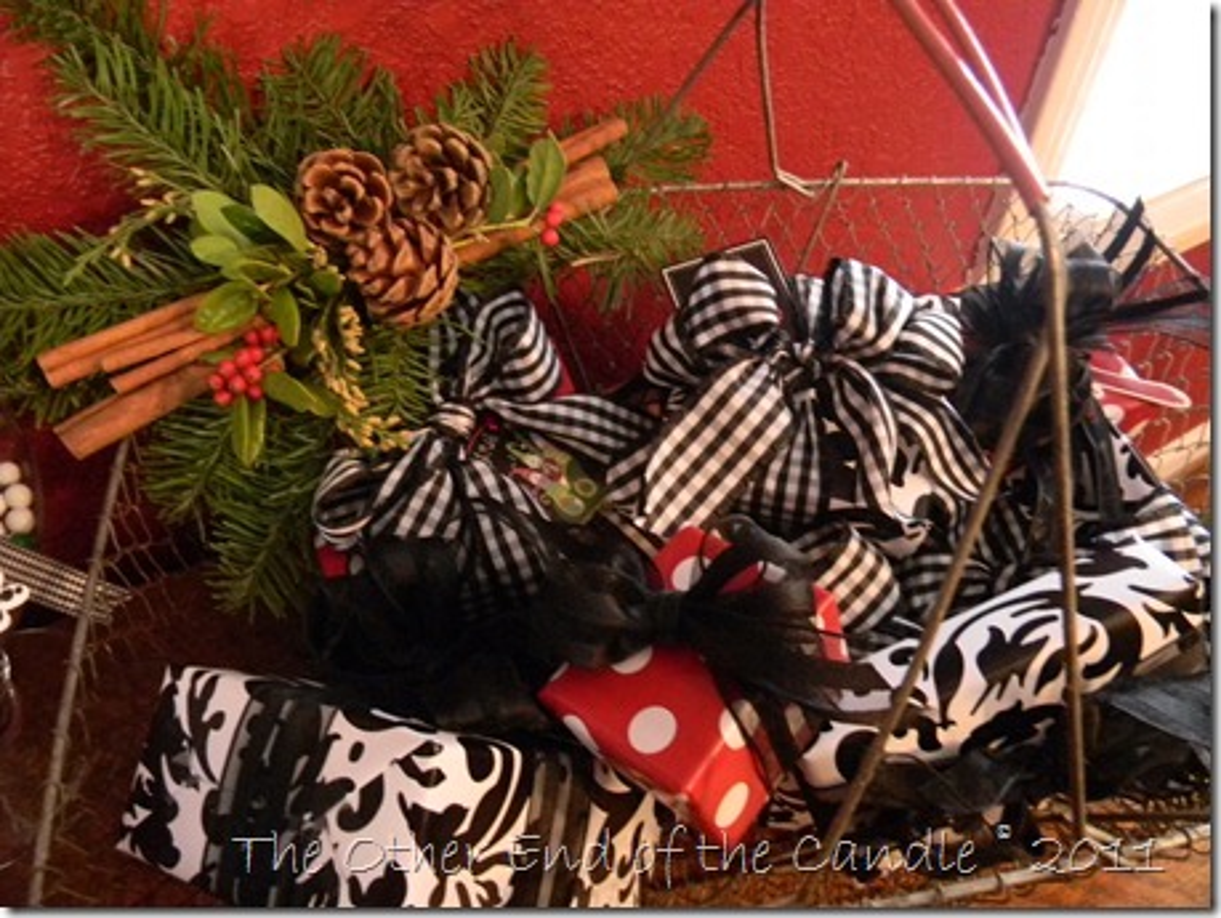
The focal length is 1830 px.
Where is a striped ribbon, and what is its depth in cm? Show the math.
Position in the image: (804, 416)
Edge pixels: (645, 373), (972, 437)
Apparent size = sqrt((972 - 645)**2 + (437 - 373)**2) = 333 px
True size ~ 18.1 cm
Distance = focal length * true size / apparent size = 1830 * 18.1 / 333 = 99.5 cm
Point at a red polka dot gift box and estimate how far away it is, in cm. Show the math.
Position in the image: (682, 714)
Edge pixels: (658, 554), (708, 842)
Apparent size = sqrt((708 - 658)**2 + (842 - 554)**2) = 292 px
True size ~ 13.5 cm
Distance = focal length * true size / apparent size = 1830 * 13.5 / 292 = 84.6 cm
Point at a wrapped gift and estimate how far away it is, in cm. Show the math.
Position in the image: (371, 807)
Edge pixels: (136, 770), (647, 844)
Apparent size = sqrt((647 - 136)**2 + (844 - 770)**2) = 516 px
True size ~ 24.1 cm
Distance = focal length * true size / apparent size = 1830 * 24.1 / 516 = 85.5 cm
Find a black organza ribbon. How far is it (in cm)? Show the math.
Position in the image: (700, 621)
Edge pixels: (536, 597), (884, 682)
Apparent size = sqrt((884 - 536)**2 + (682 - 597)**2) = 358 px
True size ~ 16.6 cm
Distance = focal length * true size / apparent size = 1830 * 16.6 / 358 = 84.9 cm
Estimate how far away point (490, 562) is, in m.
0.931
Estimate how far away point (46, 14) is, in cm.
87.6
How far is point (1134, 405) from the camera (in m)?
1.101
